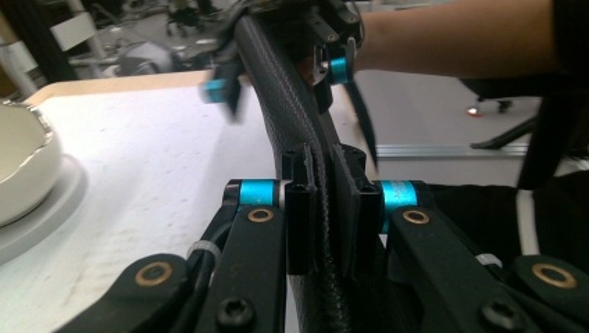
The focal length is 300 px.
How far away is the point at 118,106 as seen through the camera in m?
0.489

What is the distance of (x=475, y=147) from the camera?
5.114ft

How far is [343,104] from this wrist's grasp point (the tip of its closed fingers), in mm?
358

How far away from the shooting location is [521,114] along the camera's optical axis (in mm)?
1789

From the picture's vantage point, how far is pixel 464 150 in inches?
61.25

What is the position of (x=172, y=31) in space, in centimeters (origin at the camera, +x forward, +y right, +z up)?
(303.8, -122.1, 136.7)

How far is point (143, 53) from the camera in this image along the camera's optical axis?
182.0 cm

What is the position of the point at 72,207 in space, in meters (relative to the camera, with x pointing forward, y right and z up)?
(0.306, -0.226, -0.043)

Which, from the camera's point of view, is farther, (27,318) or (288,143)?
(27,318)

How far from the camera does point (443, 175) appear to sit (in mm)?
1422

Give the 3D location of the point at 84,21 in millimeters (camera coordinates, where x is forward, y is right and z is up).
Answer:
(2376, -1667, 1150)

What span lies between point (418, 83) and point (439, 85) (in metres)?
0.142

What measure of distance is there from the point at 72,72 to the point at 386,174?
1.418 metres

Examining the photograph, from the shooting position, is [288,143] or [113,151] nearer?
[288,143]

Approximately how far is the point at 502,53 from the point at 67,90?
70.8cm

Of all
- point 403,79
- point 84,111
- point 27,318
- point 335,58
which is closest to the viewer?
point 335,58

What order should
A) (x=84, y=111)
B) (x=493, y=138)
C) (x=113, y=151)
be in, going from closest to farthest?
(x=113, y=151), (x=84, y=111), (x=493, y=138)

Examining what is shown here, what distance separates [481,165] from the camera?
4.776 feet

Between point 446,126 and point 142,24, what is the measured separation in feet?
10.650

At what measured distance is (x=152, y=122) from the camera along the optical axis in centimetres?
43.9

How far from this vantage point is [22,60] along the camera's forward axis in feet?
5.789

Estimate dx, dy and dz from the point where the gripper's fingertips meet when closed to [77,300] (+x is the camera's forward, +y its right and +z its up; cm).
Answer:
(11.9, -17.9, -9.8)

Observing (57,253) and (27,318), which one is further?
(57,253)

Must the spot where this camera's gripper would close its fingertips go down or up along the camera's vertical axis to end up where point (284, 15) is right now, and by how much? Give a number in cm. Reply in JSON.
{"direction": "up", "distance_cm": 11.2}

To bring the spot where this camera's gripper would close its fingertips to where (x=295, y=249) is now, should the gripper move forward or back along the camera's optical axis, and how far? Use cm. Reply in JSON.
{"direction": "back", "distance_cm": 2.6}

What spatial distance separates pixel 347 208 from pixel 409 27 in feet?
0.966

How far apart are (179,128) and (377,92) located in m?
1.922
